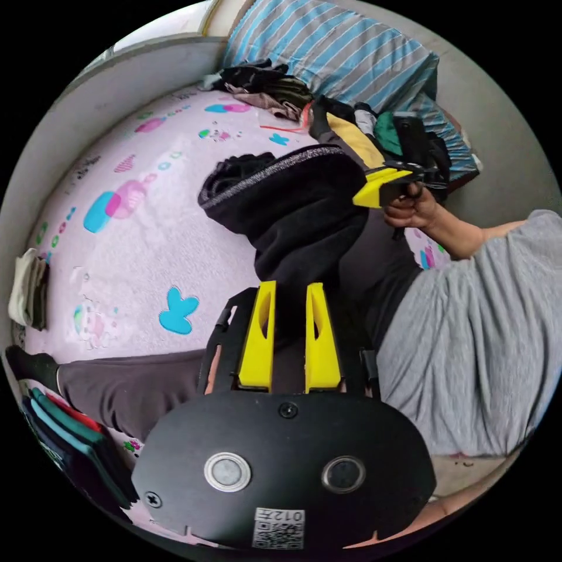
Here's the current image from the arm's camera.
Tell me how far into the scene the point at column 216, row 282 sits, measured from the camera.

approx. 37.5 cm

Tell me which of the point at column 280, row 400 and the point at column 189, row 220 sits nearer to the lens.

the point at column 280, row 400

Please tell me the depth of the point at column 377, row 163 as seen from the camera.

approx. 66.7 cm

